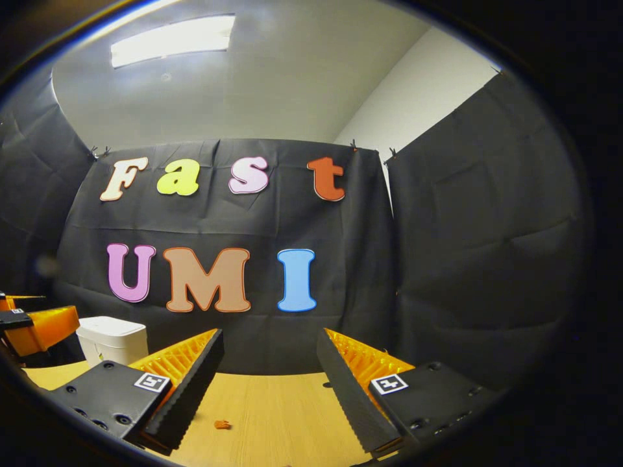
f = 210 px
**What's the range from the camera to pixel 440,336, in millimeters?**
Roughly 657 mm.

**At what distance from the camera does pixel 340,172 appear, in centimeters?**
The depth is 104.9 cm.

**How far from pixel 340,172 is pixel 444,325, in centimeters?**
About 92.5 cm, straight-line.

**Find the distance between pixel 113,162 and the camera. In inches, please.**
The depth is 32.6 in.

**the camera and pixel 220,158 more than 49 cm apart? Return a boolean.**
True

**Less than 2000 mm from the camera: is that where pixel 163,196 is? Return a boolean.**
True

